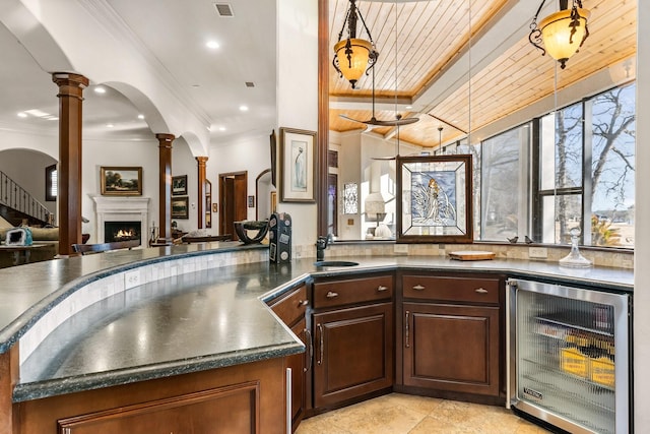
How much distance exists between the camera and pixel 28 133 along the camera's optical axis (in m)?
8.41

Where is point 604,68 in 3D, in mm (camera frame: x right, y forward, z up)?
(1992, 2668, 1056)

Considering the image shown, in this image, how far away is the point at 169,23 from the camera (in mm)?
4016

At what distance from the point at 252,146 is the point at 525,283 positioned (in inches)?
299

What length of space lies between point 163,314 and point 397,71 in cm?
338

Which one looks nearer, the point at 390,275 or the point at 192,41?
the point at 390,275

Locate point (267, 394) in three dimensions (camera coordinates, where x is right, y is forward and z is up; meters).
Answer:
(-0.15, 1.01, -0.48)

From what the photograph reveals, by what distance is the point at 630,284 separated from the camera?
1.84 metres

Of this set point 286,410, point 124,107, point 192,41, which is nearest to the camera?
point 286,410

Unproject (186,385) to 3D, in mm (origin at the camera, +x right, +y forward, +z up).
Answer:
(-335, 905, -407)

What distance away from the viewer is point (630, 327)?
72.2 inches

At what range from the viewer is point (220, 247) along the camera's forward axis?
2547 mm

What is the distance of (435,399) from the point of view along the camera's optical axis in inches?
101

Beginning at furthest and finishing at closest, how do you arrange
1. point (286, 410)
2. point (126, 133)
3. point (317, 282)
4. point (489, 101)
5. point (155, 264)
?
1. point (126, 133)
2. point (489, 101)
3. point (317, 282)
4. point (155, 264)
5. point (286, 410)

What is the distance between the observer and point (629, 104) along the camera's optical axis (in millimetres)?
2506

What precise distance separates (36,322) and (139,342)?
0.23m

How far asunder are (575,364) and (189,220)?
8.94m

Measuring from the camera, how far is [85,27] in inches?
137

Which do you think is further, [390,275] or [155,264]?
[390,275]

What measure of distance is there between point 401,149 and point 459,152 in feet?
1.61

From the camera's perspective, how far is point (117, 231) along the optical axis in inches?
369

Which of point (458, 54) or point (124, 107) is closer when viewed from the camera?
point (458, 54)

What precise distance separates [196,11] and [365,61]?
2.24m
